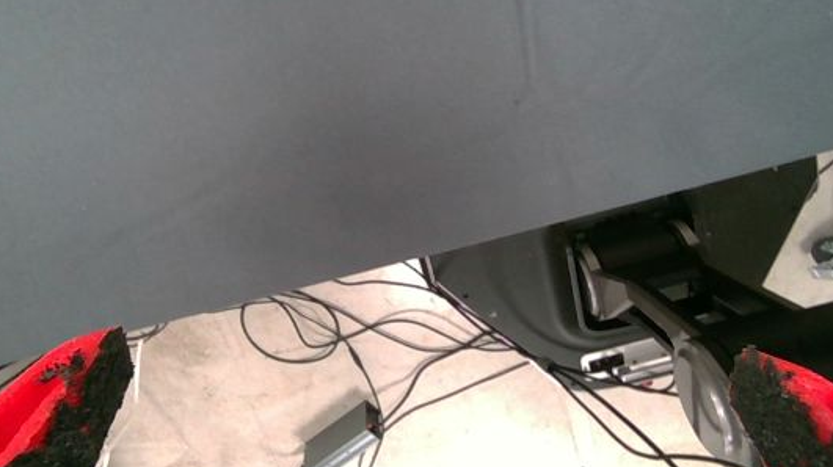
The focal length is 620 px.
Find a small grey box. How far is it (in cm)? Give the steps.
Pixel: (353, 433)
Edges: (328, 425), (352, 458)
Apparent size = sqrt((352 - 328)^2 + (458 - 425)^2) = 41 px
Real size ≈ 11.0 cm
Distance from the camera = focal length * real size / apparent size = 620 * 11.0 / 41 = 166.3 cm
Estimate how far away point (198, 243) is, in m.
0.312
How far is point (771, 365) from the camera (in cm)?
9.0
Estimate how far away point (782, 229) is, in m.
1.021
